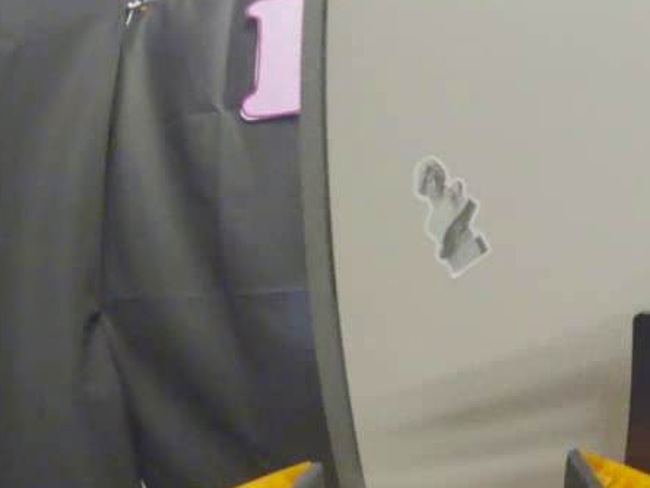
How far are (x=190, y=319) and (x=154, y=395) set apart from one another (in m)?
0.230

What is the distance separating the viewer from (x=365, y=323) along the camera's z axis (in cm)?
30.5

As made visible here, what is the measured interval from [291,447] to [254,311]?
1.117 ft

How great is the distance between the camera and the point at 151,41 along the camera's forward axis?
40.75 inches

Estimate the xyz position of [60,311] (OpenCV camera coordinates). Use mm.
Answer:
(-562, 156, 851)

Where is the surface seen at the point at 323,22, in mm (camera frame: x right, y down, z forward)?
(-10, -191, 323)

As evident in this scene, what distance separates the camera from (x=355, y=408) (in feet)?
1.067

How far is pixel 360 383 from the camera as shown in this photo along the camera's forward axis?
31.8 cm

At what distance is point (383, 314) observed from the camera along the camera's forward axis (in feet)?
0.954

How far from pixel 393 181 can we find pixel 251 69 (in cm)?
83.0

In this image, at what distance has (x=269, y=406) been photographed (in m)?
0.922

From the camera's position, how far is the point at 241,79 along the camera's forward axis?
3.196 feet

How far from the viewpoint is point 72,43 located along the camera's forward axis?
890 mm

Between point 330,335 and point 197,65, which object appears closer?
point 330,335

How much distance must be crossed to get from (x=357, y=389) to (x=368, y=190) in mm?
160

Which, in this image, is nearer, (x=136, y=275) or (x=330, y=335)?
(x=330, y=335)

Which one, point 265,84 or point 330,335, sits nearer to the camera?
point 330,335

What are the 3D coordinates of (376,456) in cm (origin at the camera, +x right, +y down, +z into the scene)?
(2.9, 17.9, 31.3)

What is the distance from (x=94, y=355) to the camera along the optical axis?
90.7 centimetres

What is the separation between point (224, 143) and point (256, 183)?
5.06 inches

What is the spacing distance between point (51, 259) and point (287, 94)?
0.632m
